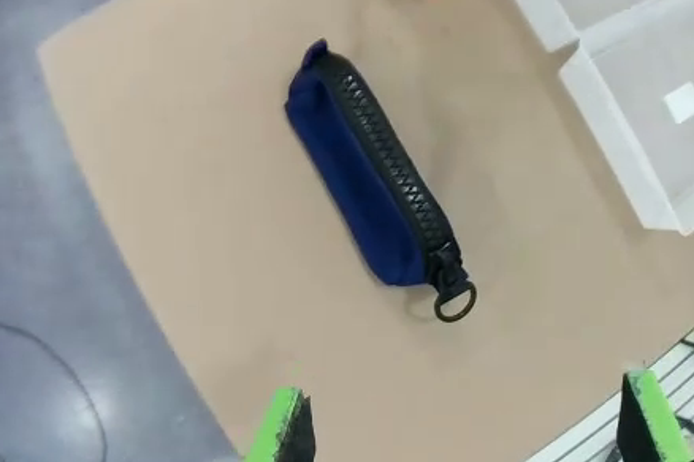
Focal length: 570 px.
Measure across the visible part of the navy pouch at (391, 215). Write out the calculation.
Actual span: about 26.5 cm
Endpoints: (303, 65), (454, 320)
Span in the image = sqrt((454 - 303)^2 + (320 - 65)^2) = 296 px
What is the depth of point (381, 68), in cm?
53.4
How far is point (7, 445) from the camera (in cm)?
114.0
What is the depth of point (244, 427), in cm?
47.4
